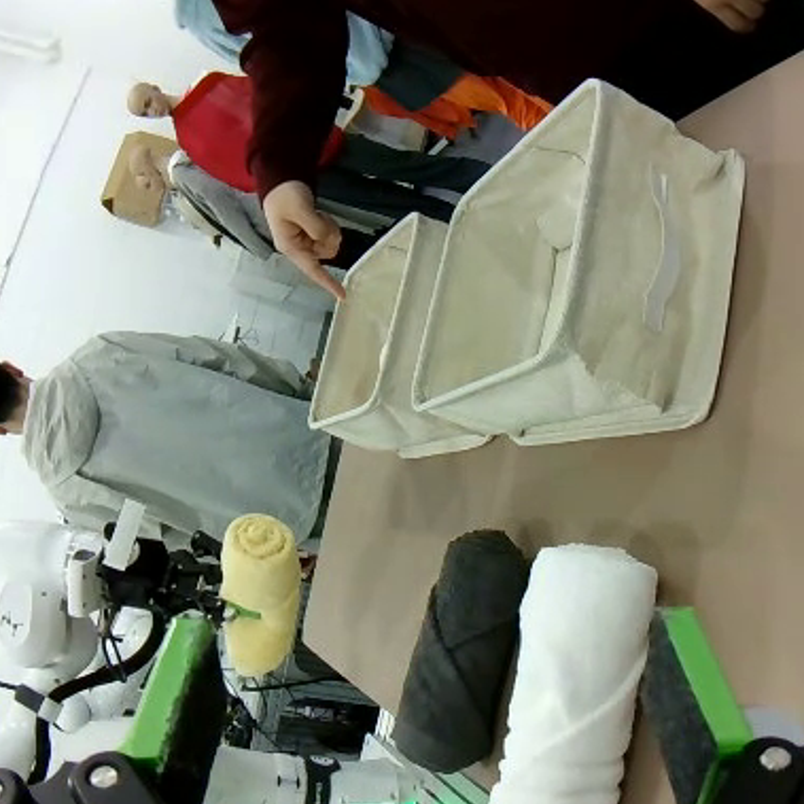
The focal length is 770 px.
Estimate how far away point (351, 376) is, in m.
1.011
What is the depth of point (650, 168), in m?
0.514
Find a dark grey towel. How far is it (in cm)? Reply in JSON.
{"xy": [448, 648], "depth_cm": 62.3}
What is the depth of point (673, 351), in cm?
50.1
